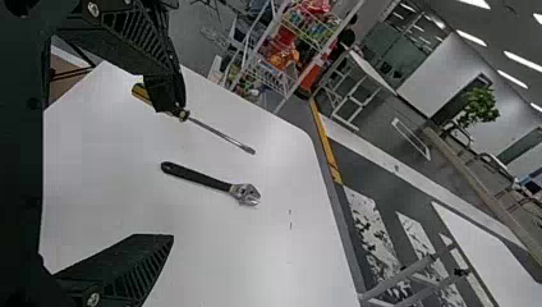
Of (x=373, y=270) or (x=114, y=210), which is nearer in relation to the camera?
(x=114, y=210)

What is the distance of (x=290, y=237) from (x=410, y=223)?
267.7cm

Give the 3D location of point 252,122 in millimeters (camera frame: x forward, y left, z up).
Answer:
(771, 63, 83)

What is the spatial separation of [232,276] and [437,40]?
8.02 m

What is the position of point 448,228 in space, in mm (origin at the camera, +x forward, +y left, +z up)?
(1095, -686, -303)

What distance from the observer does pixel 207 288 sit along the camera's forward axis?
0.37 meters

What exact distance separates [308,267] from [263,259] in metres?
0.10

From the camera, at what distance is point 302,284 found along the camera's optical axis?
1.535 ft

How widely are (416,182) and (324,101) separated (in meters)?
1.72

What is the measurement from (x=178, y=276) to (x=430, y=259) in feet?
4.24

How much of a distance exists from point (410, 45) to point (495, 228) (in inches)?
176.06

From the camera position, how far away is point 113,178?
1.329 feet

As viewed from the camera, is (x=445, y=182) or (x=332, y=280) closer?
(x=332, y=280)

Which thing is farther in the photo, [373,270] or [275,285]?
[373,270]

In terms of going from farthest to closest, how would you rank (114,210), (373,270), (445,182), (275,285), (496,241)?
(445,182)
(373,270)
(496,241)
(275,285)
(114,210)

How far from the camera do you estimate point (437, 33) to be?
663.2 cm

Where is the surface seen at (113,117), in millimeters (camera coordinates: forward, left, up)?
(489, 287, 62)

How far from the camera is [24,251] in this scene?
0.09 metres

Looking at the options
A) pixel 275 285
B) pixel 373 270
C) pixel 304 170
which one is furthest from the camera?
pixel 373 270

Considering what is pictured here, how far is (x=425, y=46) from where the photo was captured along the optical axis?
6.79 meters

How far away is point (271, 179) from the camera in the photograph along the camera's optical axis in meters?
0.63

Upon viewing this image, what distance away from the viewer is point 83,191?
0.37 m

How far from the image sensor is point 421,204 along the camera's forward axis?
3367 mm
